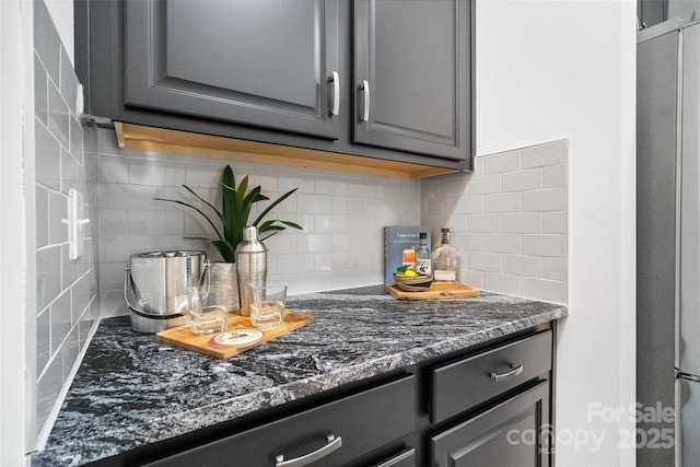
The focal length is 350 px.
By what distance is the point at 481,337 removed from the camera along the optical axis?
92 cm

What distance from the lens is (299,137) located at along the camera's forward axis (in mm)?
1071

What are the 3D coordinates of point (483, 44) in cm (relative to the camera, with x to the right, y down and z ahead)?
(55, -77, 144)

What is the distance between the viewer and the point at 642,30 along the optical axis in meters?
1.16

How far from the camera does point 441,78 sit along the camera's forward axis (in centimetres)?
135

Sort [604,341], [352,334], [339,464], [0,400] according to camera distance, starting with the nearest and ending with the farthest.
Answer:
[0,400], [339,464], [352,334], [604,341]

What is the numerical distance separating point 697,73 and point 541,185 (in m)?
0.49

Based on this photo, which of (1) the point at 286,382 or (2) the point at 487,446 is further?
(2) the point at 487,446

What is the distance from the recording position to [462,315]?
1086 millimetres

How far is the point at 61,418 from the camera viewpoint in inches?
19.7

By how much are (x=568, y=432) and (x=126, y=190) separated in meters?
1.63

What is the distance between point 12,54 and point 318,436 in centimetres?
72

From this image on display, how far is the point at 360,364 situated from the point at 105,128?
99cm

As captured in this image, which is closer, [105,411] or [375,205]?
[105,411]

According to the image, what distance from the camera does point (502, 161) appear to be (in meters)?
1.38

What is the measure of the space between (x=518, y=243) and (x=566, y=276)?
20 cm

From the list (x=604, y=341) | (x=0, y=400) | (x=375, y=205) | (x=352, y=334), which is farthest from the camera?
(x=375, y=205)

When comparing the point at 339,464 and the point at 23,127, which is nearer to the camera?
the point at 23,127

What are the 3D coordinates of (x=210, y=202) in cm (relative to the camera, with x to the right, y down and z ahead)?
(-48, -11, 121)

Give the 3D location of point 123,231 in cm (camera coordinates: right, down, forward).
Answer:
(-69, -1, 107)

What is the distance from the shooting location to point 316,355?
74 cm

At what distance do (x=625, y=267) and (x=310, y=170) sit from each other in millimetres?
1129

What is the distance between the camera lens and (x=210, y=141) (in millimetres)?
1083
